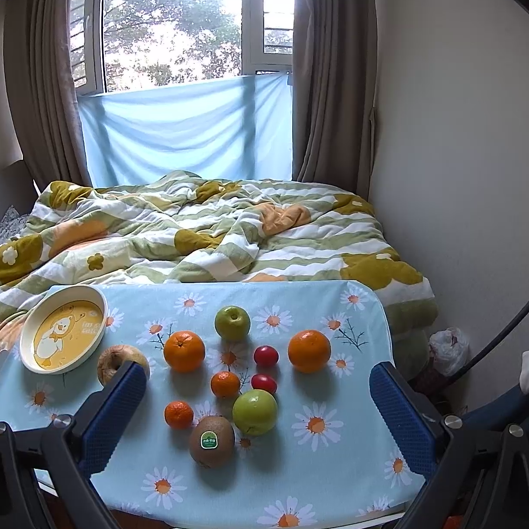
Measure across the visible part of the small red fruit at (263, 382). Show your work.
Actual size ≈ 3.4 cm
Edges: (251, 379), (277, 387)
Size in pixels = sqrt((277 - 251)^2 + (387 - 379)^2) = 27 px
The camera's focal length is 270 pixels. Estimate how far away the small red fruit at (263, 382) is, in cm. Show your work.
Distance from the camera = focal length * actual size / size in pixels = 270 * 3.4 / 27 = 34.0 cm
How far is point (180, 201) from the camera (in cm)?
113.3
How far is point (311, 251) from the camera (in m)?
0.869
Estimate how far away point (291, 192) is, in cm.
121.0
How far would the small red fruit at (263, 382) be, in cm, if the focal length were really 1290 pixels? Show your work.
Distance from the camera = focal length * actual size / size in pixels = 1290 * 3.4 / 27 = 162.4 cm
